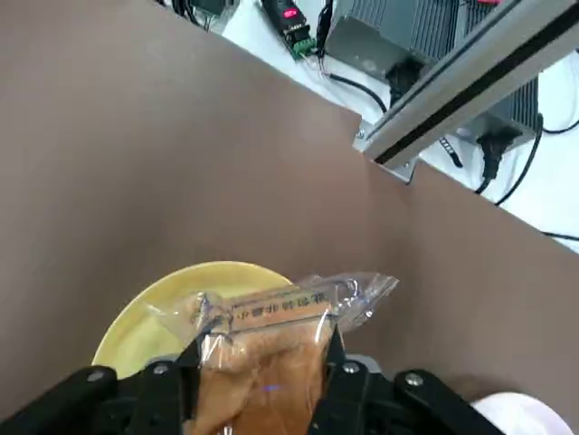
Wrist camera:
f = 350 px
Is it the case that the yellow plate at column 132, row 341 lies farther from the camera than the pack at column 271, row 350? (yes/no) yes
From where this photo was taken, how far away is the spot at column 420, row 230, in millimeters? 368 mm
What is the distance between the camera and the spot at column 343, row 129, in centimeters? 37.1 cm
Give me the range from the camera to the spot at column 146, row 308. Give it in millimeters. 261 mm
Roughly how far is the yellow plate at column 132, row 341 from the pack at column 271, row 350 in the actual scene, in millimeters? 179 mm
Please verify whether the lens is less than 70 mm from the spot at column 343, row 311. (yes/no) no
